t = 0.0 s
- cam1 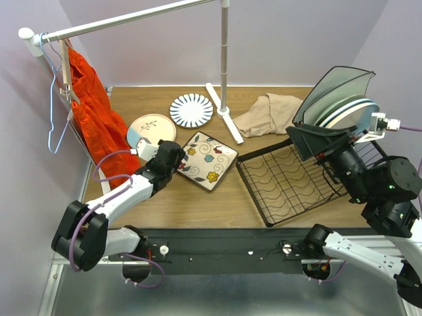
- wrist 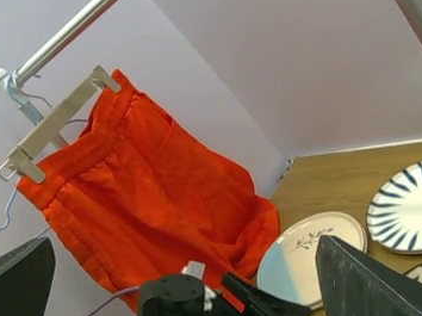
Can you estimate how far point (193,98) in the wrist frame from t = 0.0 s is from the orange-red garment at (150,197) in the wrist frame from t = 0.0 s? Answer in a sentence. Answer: In the real scene, the orange-red garment at (150,197) in the wrist frame from t = 0.0 s and point (193,98) in the wrist frame from t = 0.0 s are separated by 365 mm, point to point.
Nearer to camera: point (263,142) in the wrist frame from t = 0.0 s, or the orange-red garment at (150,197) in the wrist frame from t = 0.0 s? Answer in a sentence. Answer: The nearer to the camera, of point (263,142) in the wrist frame from t = 0.0 s and the orange-red garment at (150,197) in the wrist frame from t = 0.0 s, is the orange-red garment at (150,197) in the wrist frame from t = 0.0 s.
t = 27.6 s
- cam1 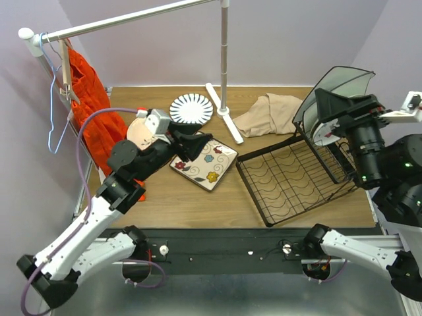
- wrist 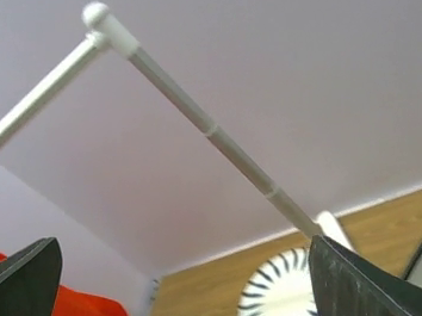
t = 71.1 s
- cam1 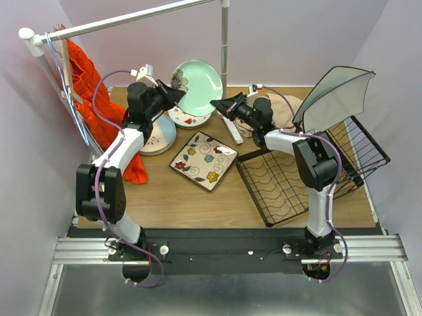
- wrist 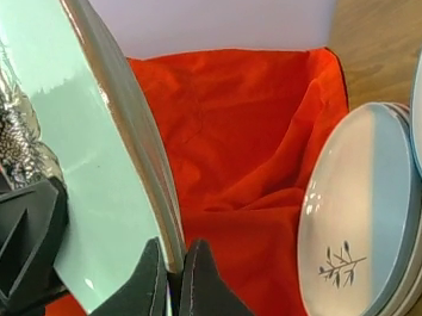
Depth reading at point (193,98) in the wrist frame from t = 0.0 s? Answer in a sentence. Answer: Measured from the camera, point (193,98) in the wrist frame from t = 0.0 s is 1059 mm away.
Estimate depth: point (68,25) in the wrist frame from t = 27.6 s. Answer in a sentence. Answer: Along the camera's viewing axis, point (68,25) in the wrist frame from t = 27.6 s is 765 mm out.
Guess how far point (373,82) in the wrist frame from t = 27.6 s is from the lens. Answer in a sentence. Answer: The camera depth at point (373,82) in the wrist frame from t = 27.6 s is 718 mm.
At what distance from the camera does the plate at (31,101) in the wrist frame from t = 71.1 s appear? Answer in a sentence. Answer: Measured from the camera, the plate at (31,101) in the wrist frame from t = 71.1 s is 230 mm away.
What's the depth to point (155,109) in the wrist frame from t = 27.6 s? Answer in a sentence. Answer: Along the camera's viewing axis, point (155,109) in the wrist frame from t = 27.6 s is 839 mm out.
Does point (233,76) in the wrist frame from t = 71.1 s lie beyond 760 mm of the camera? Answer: No
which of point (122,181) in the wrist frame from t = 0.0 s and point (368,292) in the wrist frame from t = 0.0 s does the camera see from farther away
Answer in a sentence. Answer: From the camera's viewpoint, the farther of point (122,181) in the wrist frame from t = 0.0 s and point (368,292) in the wrist frame from t = 0.0 s is point (122,181) in the wrist frame from t = 0.0 s.
